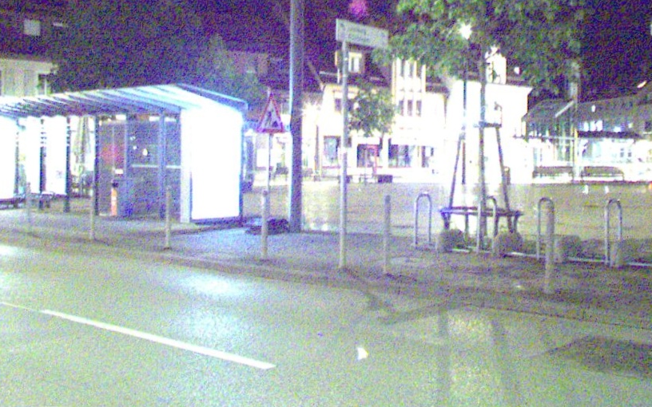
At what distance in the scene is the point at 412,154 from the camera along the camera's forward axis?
63.1 meters

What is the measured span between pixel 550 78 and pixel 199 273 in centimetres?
667

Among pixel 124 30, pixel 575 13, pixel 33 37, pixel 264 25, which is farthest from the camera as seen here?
pixel 264 25

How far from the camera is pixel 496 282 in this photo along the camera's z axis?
349 inches

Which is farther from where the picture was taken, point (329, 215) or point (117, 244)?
point (329, 215)

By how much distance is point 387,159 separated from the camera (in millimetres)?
57258

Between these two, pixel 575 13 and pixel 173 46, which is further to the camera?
pixel 173 46

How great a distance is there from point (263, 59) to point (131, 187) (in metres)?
34.7

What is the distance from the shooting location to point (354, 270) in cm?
976

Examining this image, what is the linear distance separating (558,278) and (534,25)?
187 inches

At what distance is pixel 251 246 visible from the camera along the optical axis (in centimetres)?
1230

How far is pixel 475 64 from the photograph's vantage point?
12.5m

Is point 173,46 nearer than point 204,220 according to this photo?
No

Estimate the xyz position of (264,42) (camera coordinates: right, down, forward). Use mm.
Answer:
(-4215, -10676, 53530)

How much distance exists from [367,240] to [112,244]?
4.07 meters

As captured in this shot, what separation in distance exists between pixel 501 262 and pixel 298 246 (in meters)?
3.19

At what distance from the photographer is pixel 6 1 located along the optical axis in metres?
41.4

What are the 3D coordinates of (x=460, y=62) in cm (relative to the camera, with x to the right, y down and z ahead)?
(218, -223, 1285)

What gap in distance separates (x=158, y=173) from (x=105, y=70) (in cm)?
1541

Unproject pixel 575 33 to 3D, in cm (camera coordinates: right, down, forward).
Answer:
(349, -233, 1109)

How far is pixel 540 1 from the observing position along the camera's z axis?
38.6 ft

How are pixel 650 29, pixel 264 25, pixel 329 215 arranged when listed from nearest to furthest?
1. pixel 329 215
2. pixel 650 29
3. pixel 264 25

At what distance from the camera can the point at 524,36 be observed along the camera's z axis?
11803 mm
